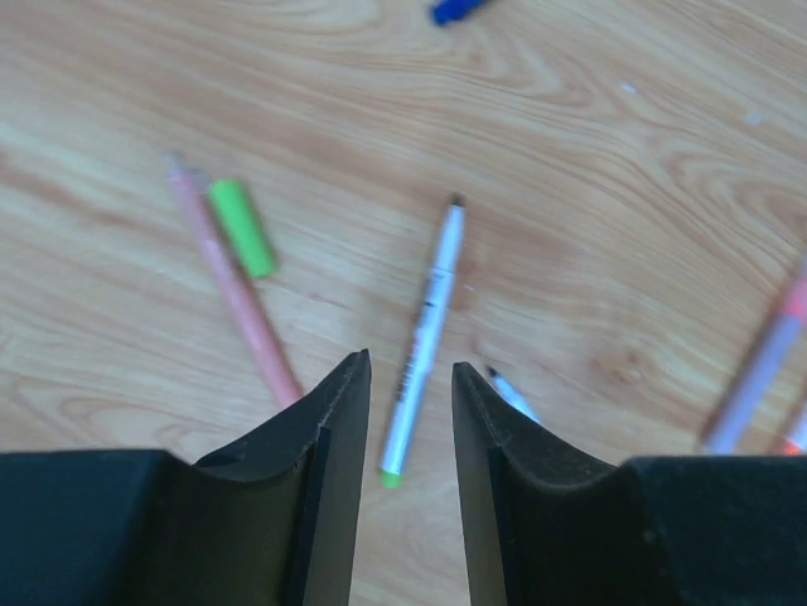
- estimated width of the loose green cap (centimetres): 1.5
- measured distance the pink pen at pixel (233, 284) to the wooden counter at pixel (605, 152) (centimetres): 18.0
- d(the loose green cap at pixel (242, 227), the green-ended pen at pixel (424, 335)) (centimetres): 9.0
